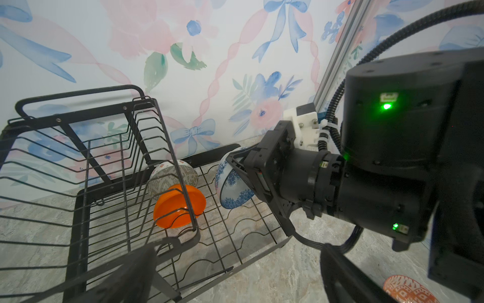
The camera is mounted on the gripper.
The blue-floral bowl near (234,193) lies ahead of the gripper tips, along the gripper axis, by 0.18 meters.
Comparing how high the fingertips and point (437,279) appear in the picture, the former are higher.
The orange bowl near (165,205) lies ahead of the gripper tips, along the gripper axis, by 0.22 meters.
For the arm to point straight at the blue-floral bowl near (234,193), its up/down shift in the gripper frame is 0.10 meters down.
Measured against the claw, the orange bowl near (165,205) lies left.
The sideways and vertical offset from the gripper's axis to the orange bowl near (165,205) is 0.15 meters left and 0.17 meters down.
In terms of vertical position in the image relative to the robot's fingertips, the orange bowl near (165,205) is further up.
